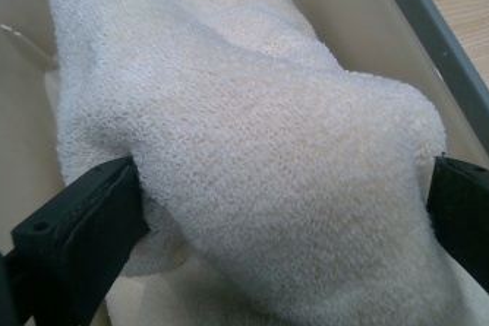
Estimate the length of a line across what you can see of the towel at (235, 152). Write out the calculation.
Real size: about 10.5 cm
Edge pixels: (59, 152), (441, 152)
Size in the image = 441 - 59 = 382 px
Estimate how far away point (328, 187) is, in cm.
7.2
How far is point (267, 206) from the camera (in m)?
0.07
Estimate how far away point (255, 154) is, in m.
0.07
